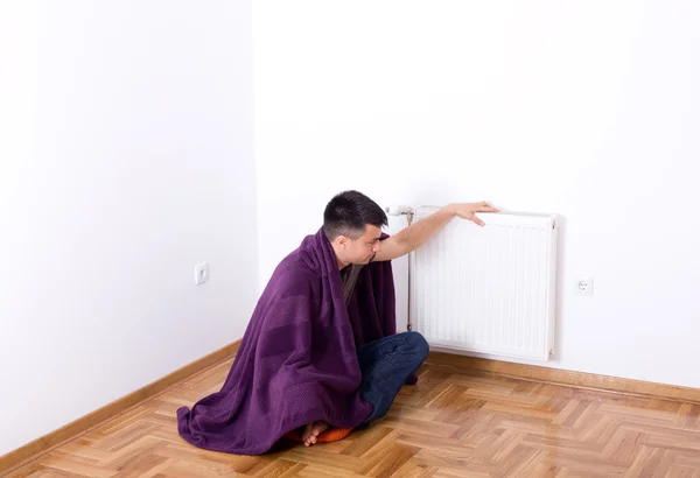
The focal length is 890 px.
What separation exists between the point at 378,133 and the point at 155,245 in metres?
1.10

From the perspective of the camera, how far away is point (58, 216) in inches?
124

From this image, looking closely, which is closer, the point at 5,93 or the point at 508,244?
the point at 5,93

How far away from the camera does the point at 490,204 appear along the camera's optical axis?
375cm

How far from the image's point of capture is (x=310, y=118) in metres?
4.11

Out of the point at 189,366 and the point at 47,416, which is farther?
the point at 189,366

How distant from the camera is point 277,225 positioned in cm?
430

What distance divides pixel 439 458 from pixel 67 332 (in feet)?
4.62

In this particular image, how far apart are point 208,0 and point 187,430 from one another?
1860mm

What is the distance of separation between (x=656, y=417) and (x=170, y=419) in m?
1.85

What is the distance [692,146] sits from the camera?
11.0ft

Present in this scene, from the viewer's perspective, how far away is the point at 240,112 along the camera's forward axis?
13.7 ft

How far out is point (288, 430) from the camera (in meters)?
3.02

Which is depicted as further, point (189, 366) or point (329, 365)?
point (189, 366)

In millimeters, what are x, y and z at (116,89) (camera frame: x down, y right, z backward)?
(-571, -891, -3387)

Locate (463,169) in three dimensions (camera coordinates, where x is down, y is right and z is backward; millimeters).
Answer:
(-296, 486, -3797)

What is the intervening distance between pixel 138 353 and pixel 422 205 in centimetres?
136

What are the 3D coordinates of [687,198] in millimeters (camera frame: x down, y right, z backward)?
(-154, 1289, -3393)

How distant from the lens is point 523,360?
3.82 metres

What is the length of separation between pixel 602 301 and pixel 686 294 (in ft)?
1.06

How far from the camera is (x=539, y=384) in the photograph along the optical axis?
3.75 metres
